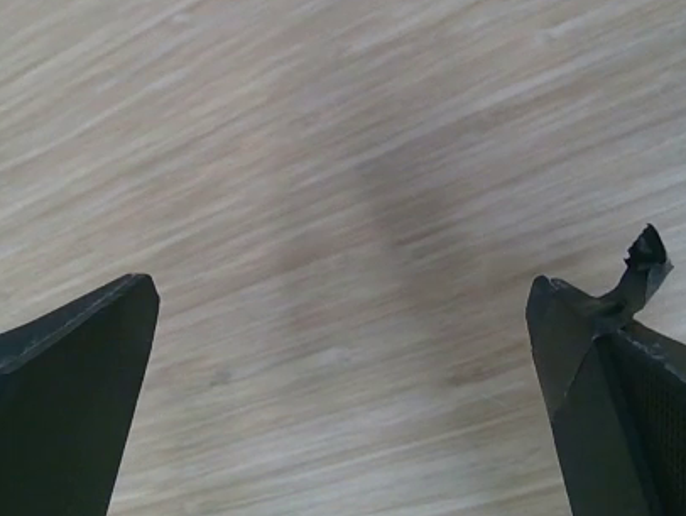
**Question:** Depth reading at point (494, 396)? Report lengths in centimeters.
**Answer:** 19

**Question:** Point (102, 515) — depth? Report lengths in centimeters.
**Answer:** 13

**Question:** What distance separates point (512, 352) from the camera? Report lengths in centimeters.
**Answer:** 19

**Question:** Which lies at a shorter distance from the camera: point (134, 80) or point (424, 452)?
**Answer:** point (424, 452)

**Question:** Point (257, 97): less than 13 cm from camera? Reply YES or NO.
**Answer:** NO

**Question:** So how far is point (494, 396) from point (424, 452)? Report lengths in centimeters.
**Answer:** 3

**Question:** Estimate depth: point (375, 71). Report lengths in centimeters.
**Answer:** 21

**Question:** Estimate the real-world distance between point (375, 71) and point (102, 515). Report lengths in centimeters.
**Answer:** 14

